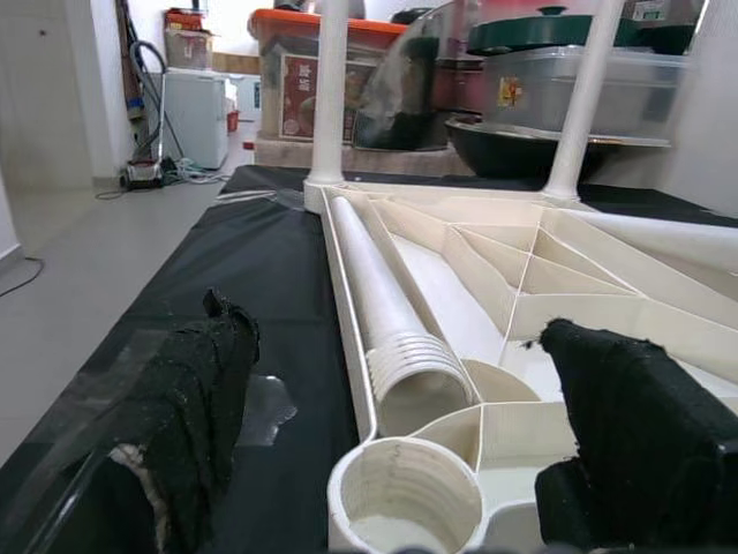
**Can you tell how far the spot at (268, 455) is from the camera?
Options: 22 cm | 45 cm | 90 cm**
22 cm

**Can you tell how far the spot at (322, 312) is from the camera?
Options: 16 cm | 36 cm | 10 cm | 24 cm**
36 cm

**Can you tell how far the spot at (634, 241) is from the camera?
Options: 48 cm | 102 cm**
48 cm

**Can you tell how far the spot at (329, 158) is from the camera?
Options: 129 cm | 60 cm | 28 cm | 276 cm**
60 cm

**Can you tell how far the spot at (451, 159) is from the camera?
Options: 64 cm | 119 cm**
119 cm

